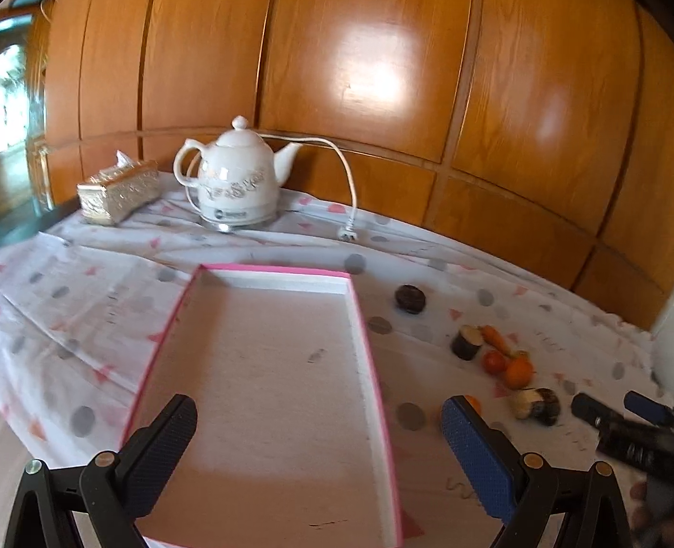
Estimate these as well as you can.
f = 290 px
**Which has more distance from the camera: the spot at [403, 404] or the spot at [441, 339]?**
The spot at [441, 339], by depth.

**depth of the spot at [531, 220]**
I'd say 496 millimetres.

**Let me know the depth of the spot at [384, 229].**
The camera is 563 millimetres from the spot at [384, 229].

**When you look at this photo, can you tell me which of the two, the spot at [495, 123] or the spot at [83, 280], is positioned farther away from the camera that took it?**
That would be the spot at [495, 123].

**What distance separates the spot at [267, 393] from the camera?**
I'd say 232 millimetres.

